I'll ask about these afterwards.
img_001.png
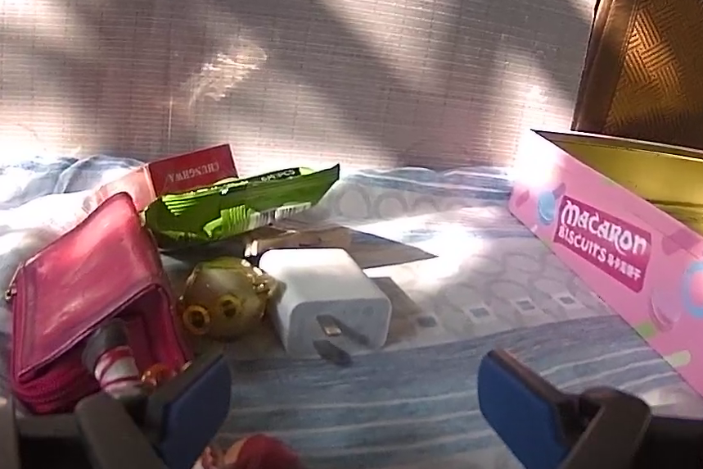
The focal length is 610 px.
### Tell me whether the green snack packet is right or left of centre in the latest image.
left

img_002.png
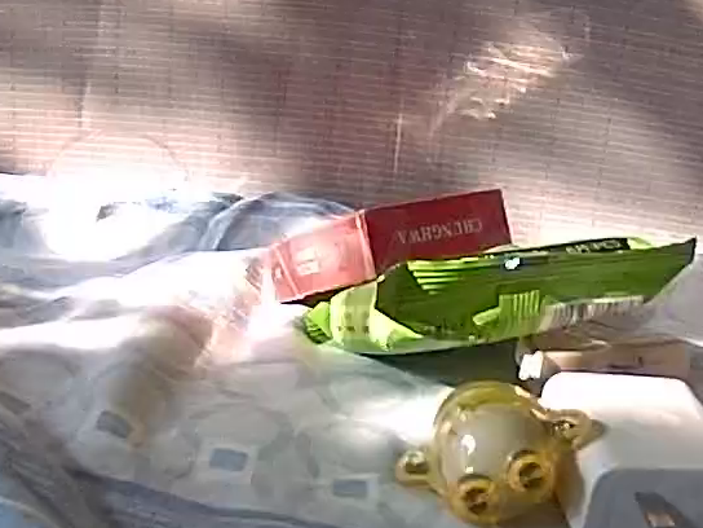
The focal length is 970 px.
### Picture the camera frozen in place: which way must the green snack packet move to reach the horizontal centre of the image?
left

